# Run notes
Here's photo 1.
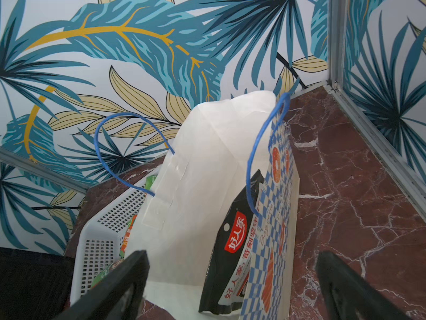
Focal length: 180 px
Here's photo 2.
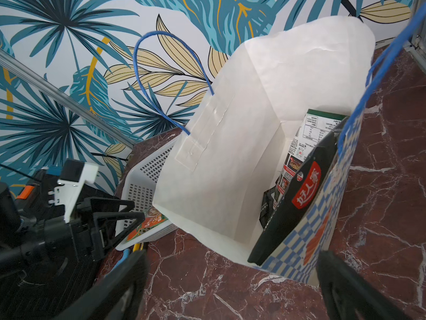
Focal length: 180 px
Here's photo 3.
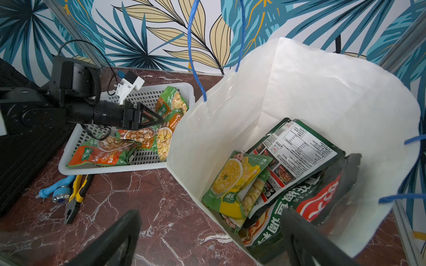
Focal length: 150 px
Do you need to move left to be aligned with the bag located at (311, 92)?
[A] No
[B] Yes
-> [A]
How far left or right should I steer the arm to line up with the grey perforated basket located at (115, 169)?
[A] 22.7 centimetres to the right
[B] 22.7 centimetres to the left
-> [B]
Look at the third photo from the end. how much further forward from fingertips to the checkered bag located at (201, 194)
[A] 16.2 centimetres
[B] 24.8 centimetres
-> [B]
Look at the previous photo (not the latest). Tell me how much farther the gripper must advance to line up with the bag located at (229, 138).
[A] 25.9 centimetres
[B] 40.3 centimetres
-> [A]
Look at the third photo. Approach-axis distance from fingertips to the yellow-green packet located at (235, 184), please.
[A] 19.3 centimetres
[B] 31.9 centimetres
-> [A]
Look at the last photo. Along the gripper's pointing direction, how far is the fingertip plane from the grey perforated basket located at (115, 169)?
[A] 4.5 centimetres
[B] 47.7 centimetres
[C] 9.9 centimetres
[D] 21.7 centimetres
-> [D]
